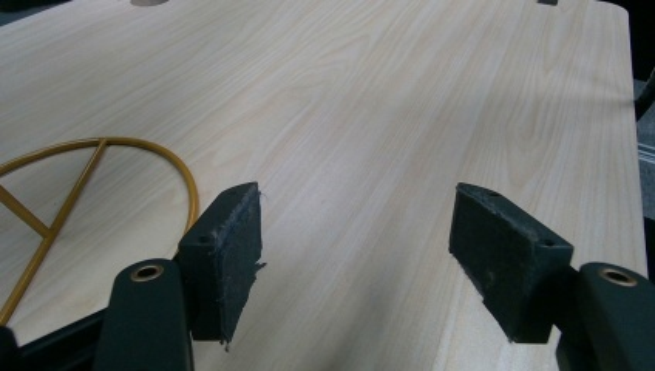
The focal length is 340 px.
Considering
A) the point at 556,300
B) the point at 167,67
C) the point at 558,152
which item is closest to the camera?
the point at 556,300

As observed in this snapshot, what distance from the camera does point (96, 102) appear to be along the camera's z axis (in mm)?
271

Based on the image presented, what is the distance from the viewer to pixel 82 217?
0.198 metres

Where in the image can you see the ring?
(93, 166)

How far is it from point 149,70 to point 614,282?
0.343 metres

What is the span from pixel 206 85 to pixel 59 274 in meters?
0.176

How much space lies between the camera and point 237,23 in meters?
0.360

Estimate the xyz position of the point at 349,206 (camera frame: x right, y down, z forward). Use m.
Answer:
(0.013, 0.012, 0.204)

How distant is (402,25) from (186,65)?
0.225 m

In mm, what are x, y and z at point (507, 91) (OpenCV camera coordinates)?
(151, -79, 280)

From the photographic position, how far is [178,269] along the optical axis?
2.68 inches

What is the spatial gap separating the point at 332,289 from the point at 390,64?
22.1cm

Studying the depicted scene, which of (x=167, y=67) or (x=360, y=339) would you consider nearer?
(x=360, y=339)

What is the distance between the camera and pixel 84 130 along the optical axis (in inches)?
9.79

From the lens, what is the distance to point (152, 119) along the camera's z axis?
0.256 meters

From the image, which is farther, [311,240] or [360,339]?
[311,240]

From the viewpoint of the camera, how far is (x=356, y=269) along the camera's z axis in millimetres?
177

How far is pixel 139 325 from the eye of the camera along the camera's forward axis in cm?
5.4
